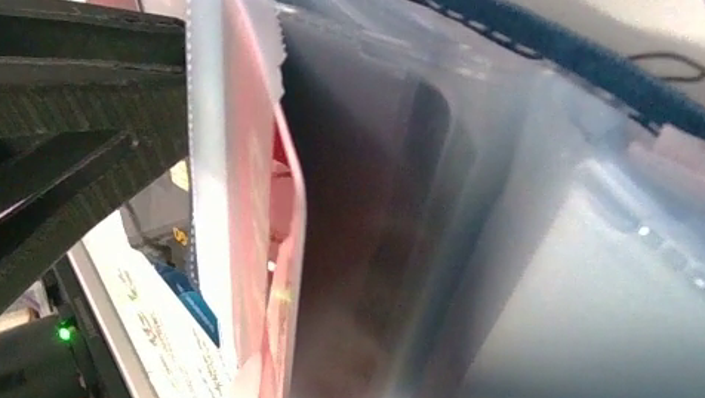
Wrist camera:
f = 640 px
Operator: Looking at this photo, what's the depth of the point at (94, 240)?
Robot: 312 mm.
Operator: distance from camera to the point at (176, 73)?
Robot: 117 mm.
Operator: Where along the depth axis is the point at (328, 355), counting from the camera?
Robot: 105 mm.
